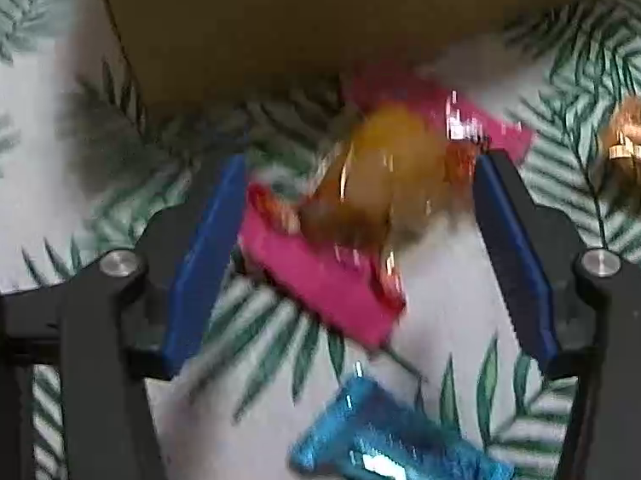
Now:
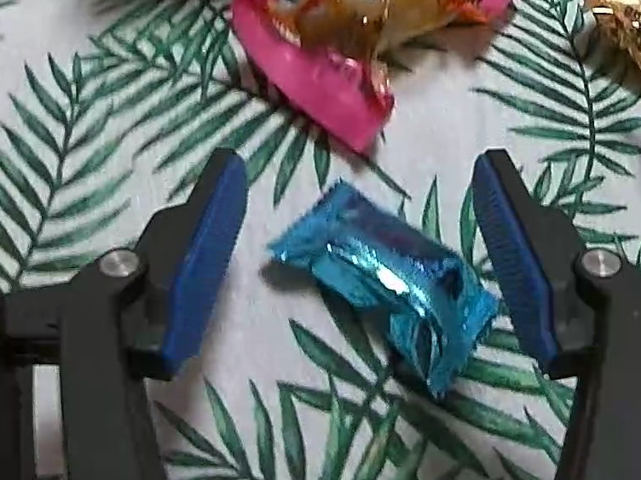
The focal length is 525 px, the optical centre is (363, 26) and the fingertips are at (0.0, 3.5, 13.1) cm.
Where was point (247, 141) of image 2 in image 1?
[260, 334]
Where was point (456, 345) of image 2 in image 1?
out of view
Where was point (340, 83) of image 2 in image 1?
[349, 282]
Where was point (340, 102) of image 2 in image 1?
[351, 300]
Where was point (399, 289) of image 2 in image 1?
out of view
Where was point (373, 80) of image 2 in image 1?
[383, 277]
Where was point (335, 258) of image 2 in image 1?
[358, 463]
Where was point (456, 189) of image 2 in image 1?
[471, 361]
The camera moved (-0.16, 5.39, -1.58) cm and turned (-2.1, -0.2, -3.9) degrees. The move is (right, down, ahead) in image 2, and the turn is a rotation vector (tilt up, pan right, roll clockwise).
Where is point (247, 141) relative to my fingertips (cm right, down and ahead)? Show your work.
In image 1: (260, 334)
Lens distortion: too large to triangulate
Depth by eye ~ 16.3 cm
Right of the camera ~ -3.7 cm
Down from the camera ~ 3.7 cm
Offset = (right, down, depth) - fingertips = (-3.7, 3.7, 16.3) - (0.0, 3.5, 13.1) = (-3.7, 0.2, 3.2) cm
Would closing now pinch that exact spot? no
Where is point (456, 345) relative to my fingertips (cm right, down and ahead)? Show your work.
In image 1: out of view, so can't triangulate
Depth by eye ~ 11.2 cm
Right of the camera ~ 2.3 cm
Down from the camera ~ 8.0 cm
Offset = (right, down, depth) - fingertips = (2.3, 8.0, 11.2) - (0.0, 3.5, 13.1) = (2.3, 4.5, -1.9) cm
Would closing now pinch that exact spot? no
